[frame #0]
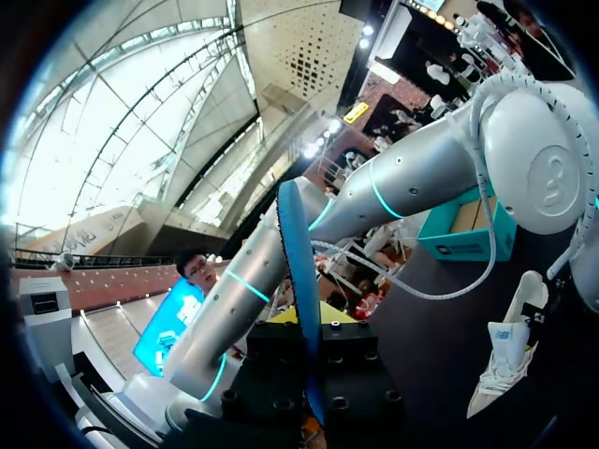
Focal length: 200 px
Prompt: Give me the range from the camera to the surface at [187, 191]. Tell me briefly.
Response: About 16.1 ft.

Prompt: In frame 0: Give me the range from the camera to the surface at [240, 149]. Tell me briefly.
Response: The depth is 18.8 ft.

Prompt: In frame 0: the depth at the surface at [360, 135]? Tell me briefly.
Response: Around 18.9 ft.

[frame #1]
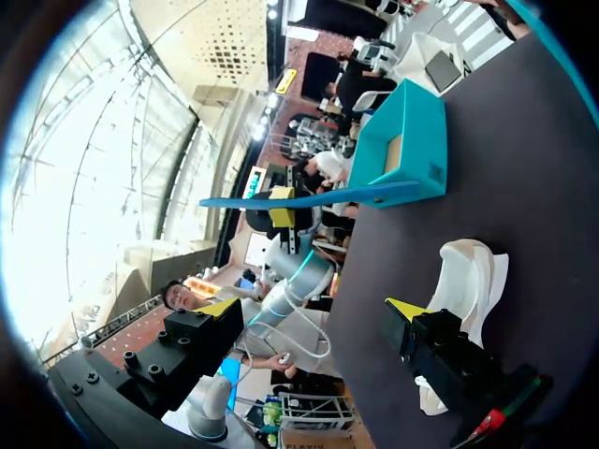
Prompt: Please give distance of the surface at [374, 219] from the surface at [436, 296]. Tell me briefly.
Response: Around 1.7 ft, point to point.

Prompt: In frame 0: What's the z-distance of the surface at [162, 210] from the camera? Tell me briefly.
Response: Estimated at 13.6 ft.

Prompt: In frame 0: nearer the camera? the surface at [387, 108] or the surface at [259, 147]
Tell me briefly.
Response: It looks like the surface at [387, 108] is nearer.

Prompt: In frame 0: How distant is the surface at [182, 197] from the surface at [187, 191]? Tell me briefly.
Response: Approximately 0.9 ft.

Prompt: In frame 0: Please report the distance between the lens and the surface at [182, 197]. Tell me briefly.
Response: Maybe 15.8 ft.

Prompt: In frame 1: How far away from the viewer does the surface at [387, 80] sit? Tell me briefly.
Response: Close to 4.9 ft.

